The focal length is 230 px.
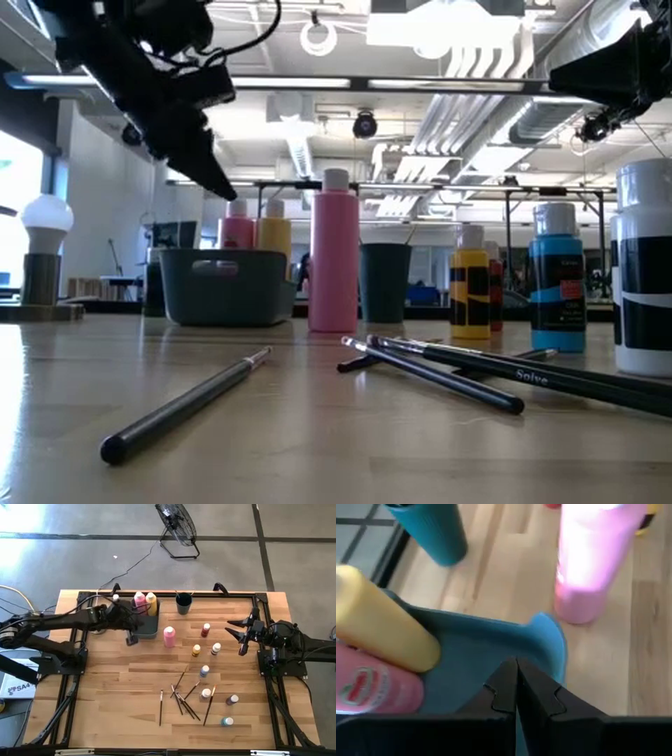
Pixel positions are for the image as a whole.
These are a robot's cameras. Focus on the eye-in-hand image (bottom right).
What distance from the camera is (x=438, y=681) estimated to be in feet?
0.83

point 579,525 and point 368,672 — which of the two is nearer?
point 579,525

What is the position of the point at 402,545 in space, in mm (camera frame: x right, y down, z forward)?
(-157, -130, 343)

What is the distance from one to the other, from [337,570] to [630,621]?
0.27 m

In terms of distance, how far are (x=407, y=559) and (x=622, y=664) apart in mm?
320

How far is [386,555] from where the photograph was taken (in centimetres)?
32.6

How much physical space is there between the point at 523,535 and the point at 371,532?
73.75 inches

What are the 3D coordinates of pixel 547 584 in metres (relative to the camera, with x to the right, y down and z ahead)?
(0.053, -0.055, 0.280)

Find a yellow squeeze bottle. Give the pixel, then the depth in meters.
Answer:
(369, 619), 0.153 meters

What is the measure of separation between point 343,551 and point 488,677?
78.95 inches

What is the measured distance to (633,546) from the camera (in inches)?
11.09

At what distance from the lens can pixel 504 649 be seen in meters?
0.25

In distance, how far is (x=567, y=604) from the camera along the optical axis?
226 millimetres

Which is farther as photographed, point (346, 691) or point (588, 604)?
point (588, 604)

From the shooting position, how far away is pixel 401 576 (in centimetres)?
32.7

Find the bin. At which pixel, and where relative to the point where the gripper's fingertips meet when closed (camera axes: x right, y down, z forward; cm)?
(481, 645), offset (-3.2, -0.3, 14.8)

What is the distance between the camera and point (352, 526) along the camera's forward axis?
1796mm

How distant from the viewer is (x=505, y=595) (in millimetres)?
284

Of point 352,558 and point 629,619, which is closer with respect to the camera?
point 629,619
